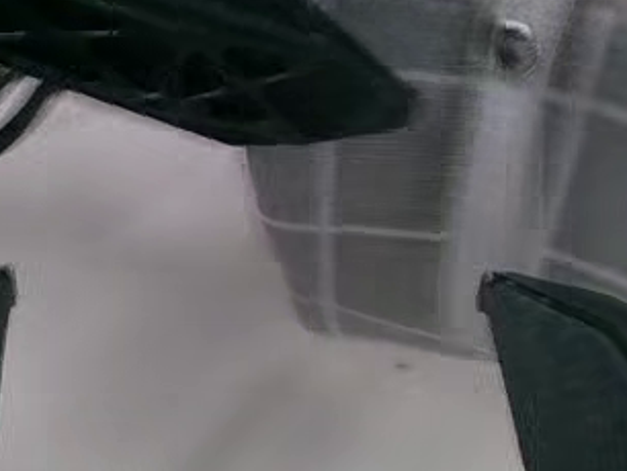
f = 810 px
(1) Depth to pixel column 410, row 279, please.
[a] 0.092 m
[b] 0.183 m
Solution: [b] 0.183 m
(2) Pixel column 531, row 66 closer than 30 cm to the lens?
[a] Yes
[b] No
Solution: [a] Yes
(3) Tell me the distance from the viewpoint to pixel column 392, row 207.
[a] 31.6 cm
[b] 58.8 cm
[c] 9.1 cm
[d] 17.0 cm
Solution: [d] 17.0 cm
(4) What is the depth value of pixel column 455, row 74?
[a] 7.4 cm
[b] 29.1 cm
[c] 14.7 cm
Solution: [c] 14.7 cm
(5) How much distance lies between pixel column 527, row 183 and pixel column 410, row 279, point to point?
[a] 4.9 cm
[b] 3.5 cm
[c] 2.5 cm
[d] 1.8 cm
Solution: [b] 3.5 cm
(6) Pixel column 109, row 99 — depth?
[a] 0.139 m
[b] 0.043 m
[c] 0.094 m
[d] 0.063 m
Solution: [a] 0.139 m
